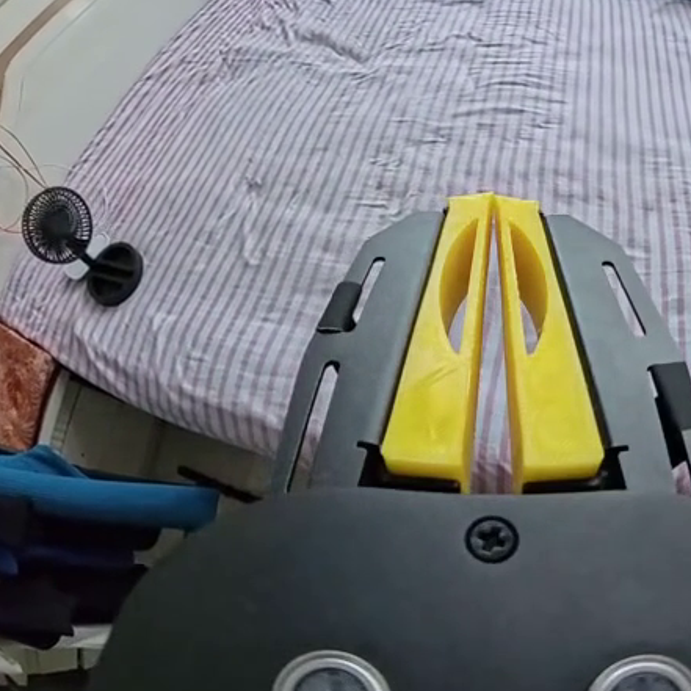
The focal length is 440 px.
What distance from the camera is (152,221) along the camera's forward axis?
1341 millimetres

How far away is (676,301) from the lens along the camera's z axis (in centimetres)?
81.8

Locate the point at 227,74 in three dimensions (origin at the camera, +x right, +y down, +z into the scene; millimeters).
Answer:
(-521, -992, 1504)

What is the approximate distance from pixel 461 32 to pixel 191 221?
1.149m

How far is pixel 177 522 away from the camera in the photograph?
1.029m

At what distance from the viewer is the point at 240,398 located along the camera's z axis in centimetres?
107.6

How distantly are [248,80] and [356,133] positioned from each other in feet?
1.886

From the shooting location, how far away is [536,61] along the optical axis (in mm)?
1131

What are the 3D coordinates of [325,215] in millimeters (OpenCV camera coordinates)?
(-63, -345, 1176)

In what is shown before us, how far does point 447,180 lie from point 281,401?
70.3 cm

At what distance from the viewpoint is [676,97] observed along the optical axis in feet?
3.063

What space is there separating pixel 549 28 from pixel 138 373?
1.739 meters

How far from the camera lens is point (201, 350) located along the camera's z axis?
1148 mm

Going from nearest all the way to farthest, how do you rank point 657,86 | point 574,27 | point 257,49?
point 657,86
point 574,27
point 257,49

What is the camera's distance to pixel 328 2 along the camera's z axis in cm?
152.8

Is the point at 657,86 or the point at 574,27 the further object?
the point at 574,27

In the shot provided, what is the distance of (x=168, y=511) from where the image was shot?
0.996 metres

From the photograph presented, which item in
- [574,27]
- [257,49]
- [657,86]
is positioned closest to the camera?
[657,86]

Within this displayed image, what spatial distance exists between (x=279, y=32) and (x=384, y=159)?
0.909 m

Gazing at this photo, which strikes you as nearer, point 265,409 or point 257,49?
point 265,409

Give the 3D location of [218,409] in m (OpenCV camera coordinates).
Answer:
(-0.307, 0.163, 1.093)

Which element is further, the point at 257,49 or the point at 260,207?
the point at 257,49

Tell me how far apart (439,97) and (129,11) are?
1.412 meters
